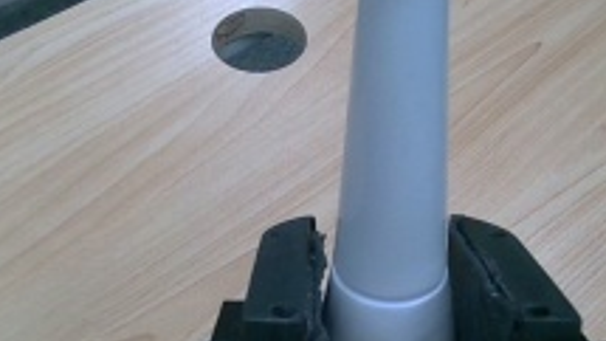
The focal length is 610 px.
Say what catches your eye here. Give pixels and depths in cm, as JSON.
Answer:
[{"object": "rod", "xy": [396, 108], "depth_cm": 8.9}]

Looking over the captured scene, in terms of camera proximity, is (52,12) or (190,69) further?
(52,12)

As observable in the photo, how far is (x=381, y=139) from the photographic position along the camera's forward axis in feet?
0.29

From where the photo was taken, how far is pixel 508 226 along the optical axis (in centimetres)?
25.9

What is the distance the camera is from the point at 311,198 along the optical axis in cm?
26.8

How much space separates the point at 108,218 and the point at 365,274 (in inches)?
7.71

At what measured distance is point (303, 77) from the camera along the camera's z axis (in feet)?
1.03

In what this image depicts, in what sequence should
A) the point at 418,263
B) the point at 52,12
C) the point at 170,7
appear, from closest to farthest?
the point at 418,263 → the point at 170,7 → the point at 52,12

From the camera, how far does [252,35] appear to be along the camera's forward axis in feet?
1.10

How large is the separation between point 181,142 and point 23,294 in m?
0.10

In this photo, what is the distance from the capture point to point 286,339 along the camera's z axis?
75mm

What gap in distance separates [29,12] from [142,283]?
118.3cm

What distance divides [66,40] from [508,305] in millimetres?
305

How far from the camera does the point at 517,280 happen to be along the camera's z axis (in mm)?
82

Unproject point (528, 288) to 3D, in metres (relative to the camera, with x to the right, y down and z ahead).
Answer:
(0.030, 0.016, 0.079)

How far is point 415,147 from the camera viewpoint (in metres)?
0.09

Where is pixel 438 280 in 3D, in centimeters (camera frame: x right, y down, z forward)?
(2.0, 1.7, 9.0)
